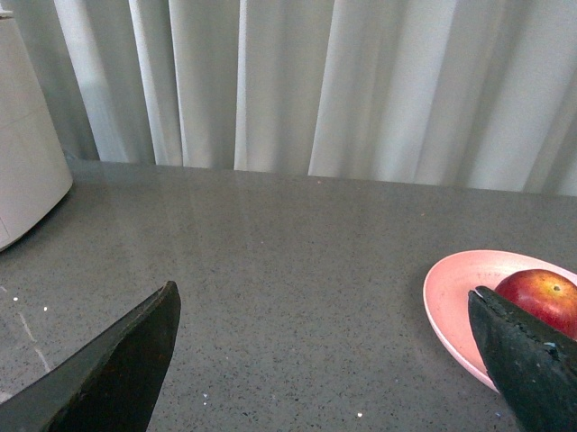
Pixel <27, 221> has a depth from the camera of 20.9 in.
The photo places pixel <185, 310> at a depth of 16.5 in.
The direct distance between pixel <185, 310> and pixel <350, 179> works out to 17.5 in.
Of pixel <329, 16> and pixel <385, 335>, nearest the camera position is pixel <385, 335>.
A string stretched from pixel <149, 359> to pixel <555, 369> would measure 3.4 in.
